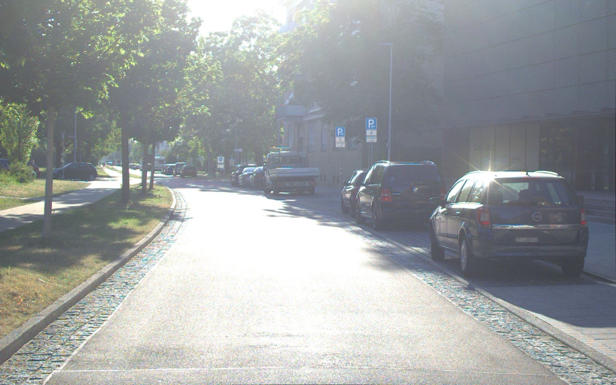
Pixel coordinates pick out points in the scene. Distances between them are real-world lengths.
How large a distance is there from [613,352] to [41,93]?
12.5m

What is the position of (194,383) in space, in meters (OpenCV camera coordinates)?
(-0.81, 1.41, 7.97)

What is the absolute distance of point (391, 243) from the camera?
885 inches

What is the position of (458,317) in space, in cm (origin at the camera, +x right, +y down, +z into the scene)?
(165, 139, 1186)

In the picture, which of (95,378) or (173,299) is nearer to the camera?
(95,378)

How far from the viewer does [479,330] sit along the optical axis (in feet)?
35.8

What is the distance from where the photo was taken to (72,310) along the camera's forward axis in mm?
11482

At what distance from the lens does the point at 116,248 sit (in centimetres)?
1873

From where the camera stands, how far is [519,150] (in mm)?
46919

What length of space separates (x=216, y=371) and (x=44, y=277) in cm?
543

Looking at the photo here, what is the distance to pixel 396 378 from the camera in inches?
321

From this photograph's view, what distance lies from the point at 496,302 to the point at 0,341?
6341mm

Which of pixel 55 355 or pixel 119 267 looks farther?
pixel 119 267

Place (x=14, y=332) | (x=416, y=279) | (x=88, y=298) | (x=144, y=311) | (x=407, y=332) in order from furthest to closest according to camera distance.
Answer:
(x=416, y=279) → (x=88, y=298) → (x=144, y=311) → (x=407, y=332) → (x=14, y=332)

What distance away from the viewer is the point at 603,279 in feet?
50.9

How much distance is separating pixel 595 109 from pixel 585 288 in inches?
1011

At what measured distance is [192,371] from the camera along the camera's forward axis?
28.0ft

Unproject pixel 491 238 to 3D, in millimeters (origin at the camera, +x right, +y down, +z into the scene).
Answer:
(2517, 678, 14891)

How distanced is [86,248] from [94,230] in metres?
4.31

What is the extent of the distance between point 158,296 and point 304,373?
4.92 metres

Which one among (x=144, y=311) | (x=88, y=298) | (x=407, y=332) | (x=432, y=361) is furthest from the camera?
(x=88, y=298)

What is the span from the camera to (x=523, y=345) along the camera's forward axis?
399 inches

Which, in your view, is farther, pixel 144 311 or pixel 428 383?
pixel 144 311
